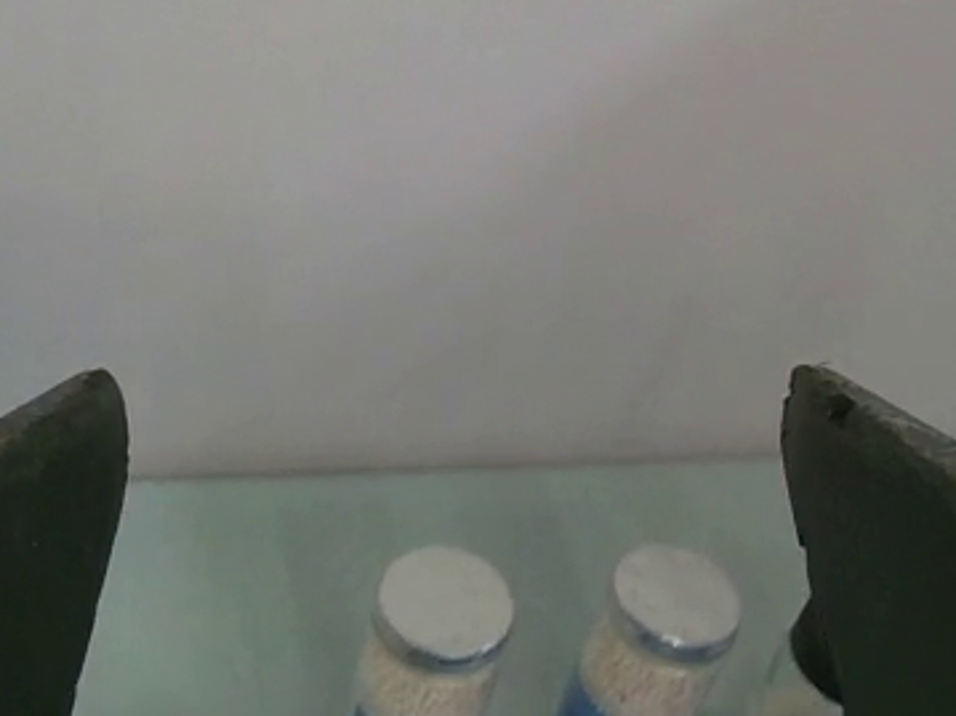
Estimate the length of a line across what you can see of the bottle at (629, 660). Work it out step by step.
Actual size ≈ 5.4 cm
Edge pixels: (587, 643), (706, 691)
Size in the image = √((706 − 587)² + (691 − 643)²) = 128 px
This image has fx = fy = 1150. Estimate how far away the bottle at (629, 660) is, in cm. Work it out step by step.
Distance from the camera = focal length × actual size ÷ size in the image = 1150 × 5.4 ÷ 128 = 48.5 cm
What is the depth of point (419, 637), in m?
0.44
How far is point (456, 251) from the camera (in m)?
0.65
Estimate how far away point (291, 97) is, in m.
0.57
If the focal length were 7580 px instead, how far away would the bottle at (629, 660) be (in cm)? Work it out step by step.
Distance from the camera = focal length × actual size ÷ size in the image = 7580 × 5.4 ÷ 128 = 319.8 cm
